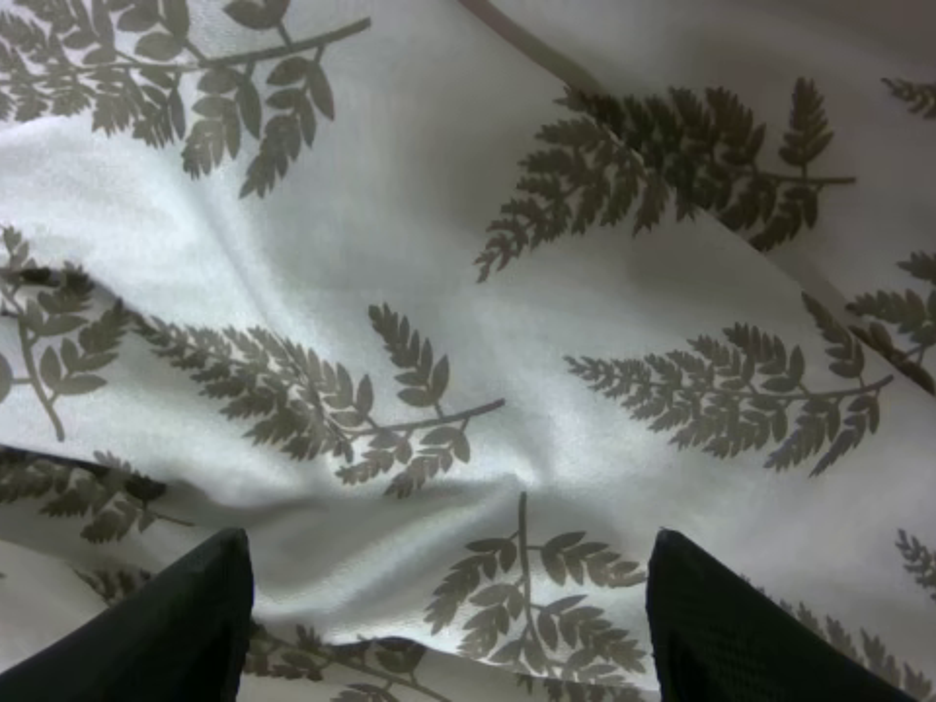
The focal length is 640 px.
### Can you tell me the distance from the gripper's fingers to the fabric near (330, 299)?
~81 millimetres

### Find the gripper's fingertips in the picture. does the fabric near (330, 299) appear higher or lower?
higher

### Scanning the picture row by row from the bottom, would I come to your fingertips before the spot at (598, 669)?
no

